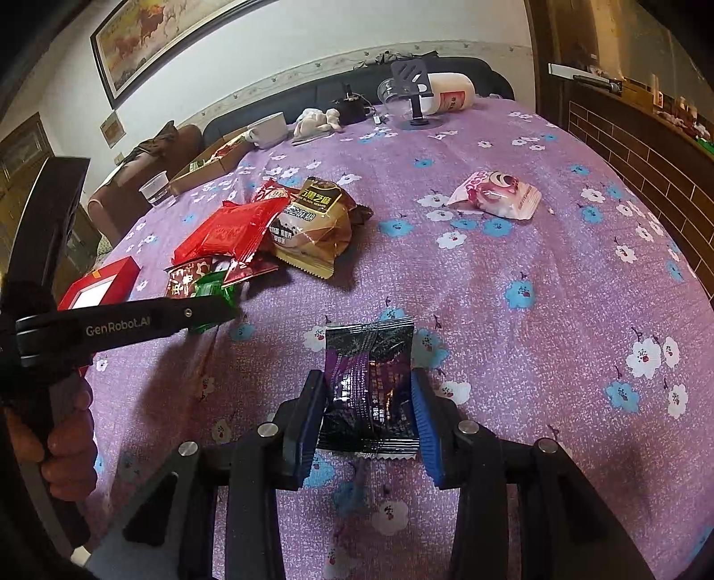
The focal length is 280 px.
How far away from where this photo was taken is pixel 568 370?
4.04 inches

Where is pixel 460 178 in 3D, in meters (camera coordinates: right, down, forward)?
(0.093, -0.124, 0.232)

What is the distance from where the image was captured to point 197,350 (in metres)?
0.169

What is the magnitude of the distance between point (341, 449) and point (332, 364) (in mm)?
37

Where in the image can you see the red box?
[105, 283]

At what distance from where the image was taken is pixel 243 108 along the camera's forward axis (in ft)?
4.031

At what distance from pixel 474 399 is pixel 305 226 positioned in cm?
13.8

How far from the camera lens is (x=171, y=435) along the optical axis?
12.8cm

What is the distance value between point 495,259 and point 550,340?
6.5cm

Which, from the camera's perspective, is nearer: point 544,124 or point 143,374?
point 143,374

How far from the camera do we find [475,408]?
0.354 feet

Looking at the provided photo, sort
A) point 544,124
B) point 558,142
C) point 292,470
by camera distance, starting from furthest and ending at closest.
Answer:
point 544,124
point 558,142
point 292,470

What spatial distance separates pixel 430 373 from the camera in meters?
0.124

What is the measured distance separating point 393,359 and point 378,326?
19 millimetres

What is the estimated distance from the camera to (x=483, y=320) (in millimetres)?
134

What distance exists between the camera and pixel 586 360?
0.335 feet

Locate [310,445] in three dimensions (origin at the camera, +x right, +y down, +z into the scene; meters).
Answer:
(-0.017, 0.043, 0.078)

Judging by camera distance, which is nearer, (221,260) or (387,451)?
(387,451)
